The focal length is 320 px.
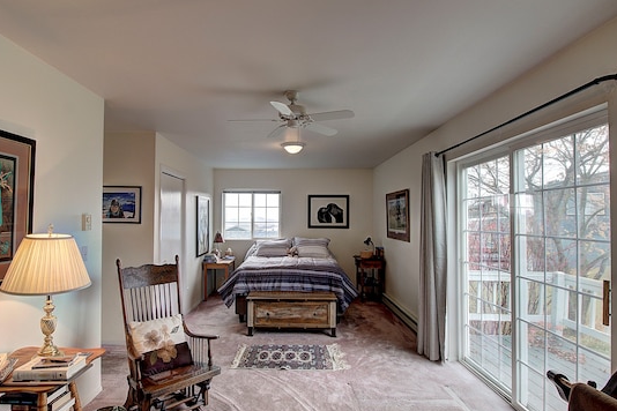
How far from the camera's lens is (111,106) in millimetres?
2747

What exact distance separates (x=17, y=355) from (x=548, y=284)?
3226 mm

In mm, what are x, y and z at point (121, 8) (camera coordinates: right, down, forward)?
(-865, -905, 1471)

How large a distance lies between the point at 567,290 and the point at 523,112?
3.83 ft

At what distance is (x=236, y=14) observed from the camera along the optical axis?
60.8 inches

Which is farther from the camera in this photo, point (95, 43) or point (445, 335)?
point (445, 335)

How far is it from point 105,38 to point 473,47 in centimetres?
203

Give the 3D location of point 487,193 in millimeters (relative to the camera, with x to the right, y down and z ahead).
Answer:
(1546, -97, 2905)

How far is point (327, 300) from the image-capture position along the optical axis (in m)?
3.86

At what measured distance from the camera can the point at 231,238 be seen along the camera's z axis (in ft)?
20.6

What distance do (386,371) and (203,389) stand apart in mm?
1661

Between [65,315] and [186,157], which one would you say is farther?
[186,157]

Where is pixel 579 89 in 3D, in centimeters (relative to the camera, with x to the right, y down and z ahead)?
(140, -60, 179)

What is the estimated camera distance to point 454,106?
2.87 m

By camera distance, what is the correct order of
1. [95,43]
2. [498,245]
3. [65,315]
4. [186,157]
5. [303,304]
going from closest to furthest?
[95,43]
[65,315]
[498,245]
[303,304]
[186,157]

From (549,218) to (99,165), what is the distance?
131 inches

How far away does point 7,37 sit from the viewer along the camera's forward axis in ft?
5.61

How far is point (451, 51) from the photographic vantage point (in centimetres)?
193

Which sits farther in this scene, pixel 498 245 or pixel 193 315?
pixel 193 315

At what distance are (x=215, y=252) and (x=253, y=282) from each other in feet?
7.51

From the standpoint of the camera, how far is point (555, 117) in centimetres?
202

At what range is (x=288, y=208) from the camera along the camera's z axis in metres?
6.28

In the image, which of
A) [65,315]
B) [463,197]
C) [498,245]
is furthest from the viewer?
[463,197]
